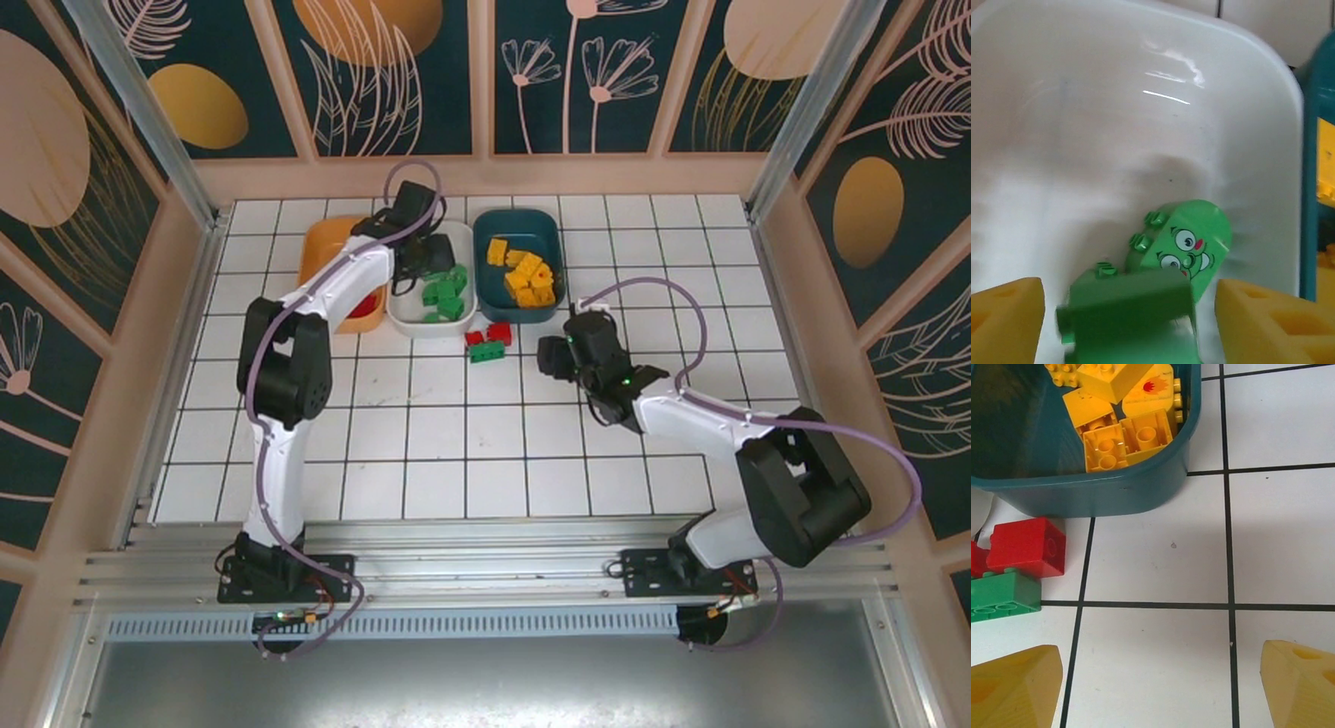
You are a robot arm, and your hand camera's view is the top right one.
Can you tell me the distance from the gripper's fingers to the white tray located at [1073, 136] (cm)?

approximately 11.3 cm

